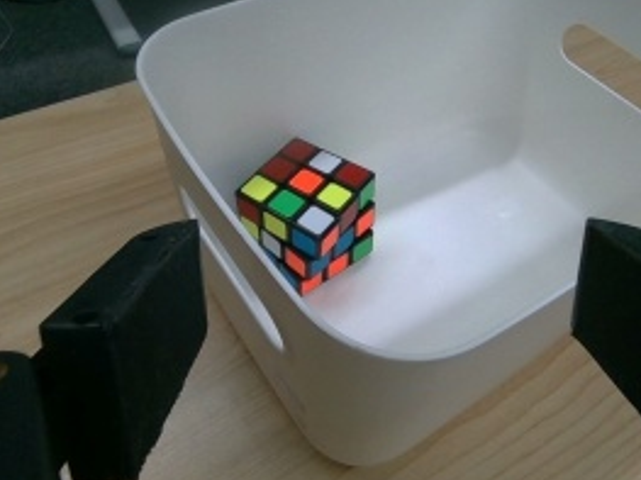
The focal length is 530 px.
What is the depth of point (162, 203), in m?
0.352
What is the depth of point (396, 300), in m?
0.314
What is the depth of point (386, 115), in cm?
35.1
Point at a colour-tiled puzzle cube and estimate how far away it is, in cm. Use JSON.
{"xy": [305, 196], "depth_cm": 28.2}
